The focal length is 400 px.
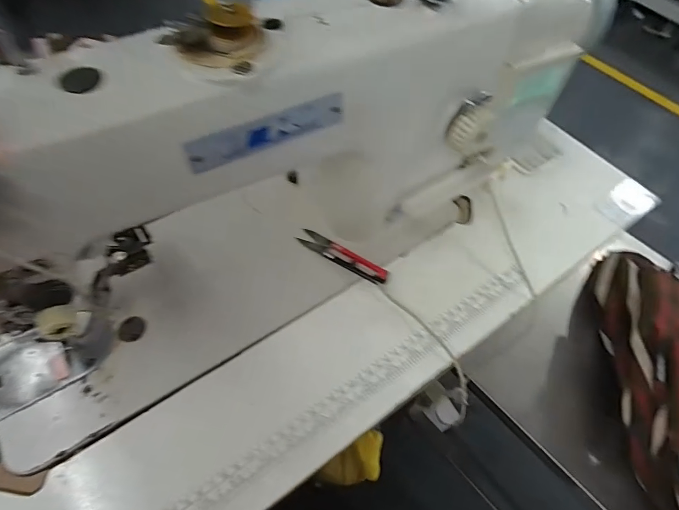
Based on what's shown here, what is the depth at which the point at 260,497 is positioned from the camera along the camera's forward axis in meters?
0.29

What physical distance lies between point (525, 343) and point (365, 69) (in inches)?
25.42

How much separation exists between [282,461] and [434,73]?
0.31m

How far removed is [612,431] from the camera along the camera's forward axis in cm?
60.6

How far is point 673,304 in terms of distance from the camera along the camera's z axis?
55.1cm

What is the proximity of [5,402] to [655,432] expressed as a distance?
0.69 m

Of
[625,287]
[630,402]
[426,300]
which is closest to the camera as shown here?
[426,300]

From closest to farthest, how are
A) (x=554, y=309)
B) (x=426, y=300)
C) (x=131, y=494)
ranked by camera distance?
(x=131, y=494), (x=426, y=300), (x=554, y=309)

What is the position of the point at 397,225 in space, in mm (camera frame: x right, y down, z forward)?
(60, -31, 420)

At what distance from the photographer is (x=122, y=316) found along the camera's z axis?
362 mm

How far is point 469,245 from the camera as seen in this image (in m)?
0.43

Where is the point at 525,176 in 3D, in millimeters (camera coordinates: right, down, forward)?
(226, -95, 490)

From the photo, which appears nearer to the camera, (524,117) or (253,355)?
(253,355)

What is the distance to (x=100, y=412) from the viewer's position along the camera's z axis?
32.1 cm

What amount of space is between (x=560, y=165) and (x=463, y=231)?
0.586 ft

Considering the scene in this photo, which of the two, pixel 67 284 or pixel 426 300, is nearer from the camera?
pixel 67 284

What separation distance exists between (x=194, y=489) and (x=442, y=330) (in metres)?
0.24

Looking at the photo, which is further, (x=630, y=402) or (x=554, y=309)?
(x=554, y=309)

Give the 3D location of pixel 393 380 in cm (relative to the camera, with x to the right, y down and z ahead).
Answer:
(4.6, 10.8, 34.6)

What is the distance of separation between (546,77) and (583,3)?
0.07 m

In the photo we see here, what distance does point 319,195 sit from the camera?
418mm

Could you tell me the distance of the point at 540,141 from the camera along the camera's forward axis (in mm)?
510

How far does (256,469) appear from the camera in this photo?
30.3cm
